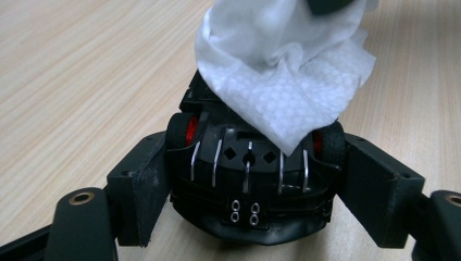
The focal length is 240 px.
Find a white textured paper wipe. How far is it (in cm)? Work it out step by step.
Location: (285, 63)
Edge pixels: (203, 77), (366, 77)
Size in pixels = 366 − 203 = 163 px
Actual size ≈ 6.6 cm
Depth = focal length × actual size / size in pixels = 240 × 6.6 / 163 = 9.7 cm
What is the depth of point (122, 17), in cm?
22.0
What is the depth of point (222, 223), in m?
0.079
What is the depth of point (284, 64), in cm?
9.0
